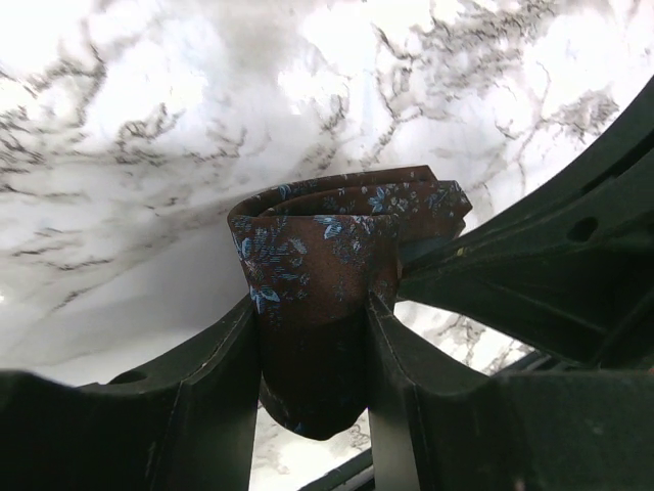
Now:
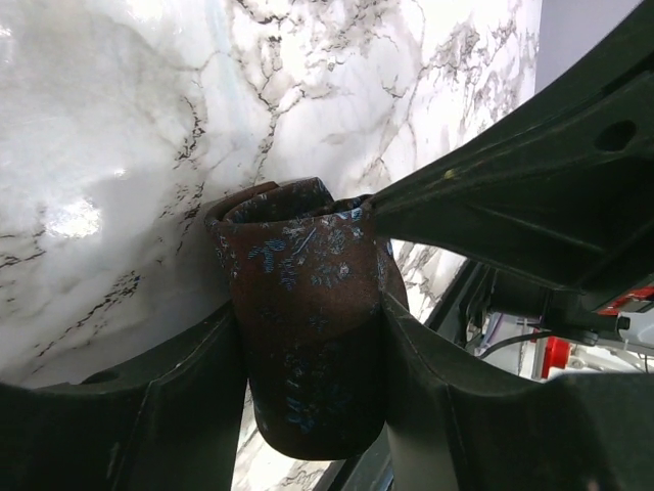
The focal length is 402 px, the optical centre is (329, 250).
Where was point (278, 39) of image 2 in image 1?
[409, 70]
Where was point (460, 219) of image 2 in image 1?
moved
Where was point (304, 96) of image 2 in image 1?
[421, 114]
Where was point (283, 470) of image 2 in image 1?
hidden
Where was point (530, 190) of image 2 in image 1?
moved
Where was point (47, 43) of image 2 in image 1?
[273, 47]
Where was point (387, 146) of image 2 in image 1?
[493, 176]
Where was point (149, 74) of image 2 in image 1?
[319, 73]
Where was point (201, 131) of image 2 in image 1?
[342, 116]
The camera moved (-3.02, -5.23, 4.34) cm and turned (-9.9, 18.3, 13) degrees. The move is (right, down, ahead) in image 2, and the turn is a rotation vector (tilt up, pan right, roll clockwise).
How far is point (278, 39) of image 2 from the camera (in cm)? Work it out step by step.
Match in image 1: (409, 70)
Lens distortion: small
Corrected for the turn = (409, 70) rotated by (9.9, -18.3, -13) degrees = (226, -22)
Parallax in y = -22 − 39 = -61 px
Pixels from centre = -22 − 250 = -272 px
Depth = (focal length × move down − pixels from centre × move ahead) / parallax = (402 × (-5.23) − (-272) × 4.34) / (-61) = (-2102.46 − (-1180.48)) / (-61) = -921.98 / (-61) = 15.1 cm
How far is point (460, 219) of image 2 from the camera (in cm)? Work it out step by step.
Match in image 1: it moved, so can't triangulate
Depth ≈ 14.0 cm
